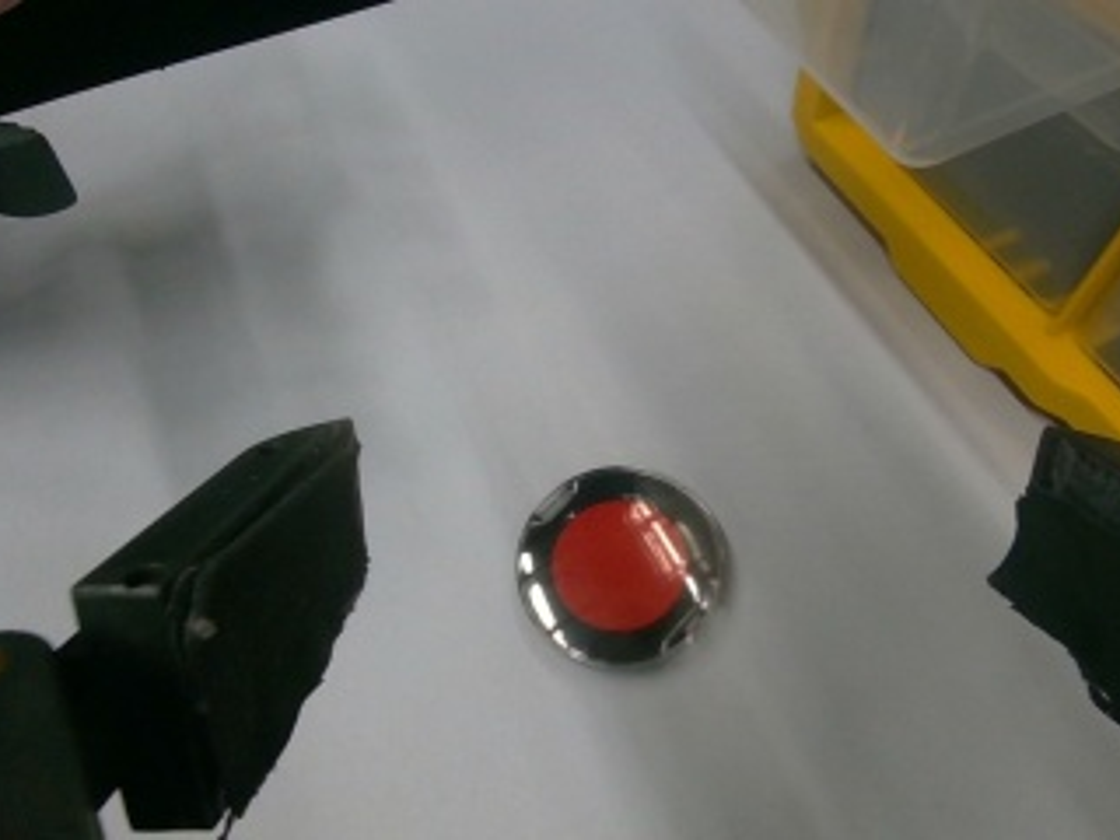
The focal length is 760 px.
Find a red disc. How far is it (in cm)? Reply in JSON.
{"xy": [621, 554], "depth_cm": 22.6}
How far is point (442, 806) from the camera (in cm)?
20.1
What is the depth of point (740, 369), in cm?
26.6
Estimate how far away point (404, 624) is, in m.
0.23
